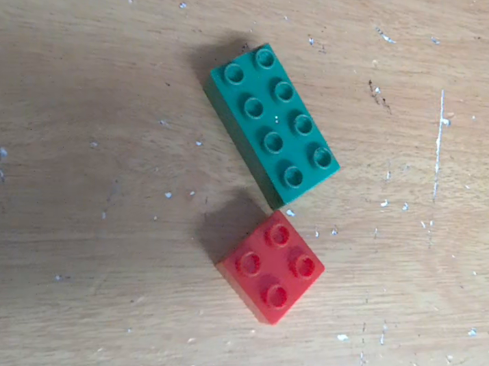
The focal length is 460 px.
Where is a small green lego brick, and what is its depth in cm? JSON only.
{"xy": [251, 93], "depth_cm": 20.6}
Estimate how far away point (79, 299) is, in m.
0.180
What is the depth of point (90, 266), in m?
0.184
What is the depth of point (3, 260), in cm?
17.4
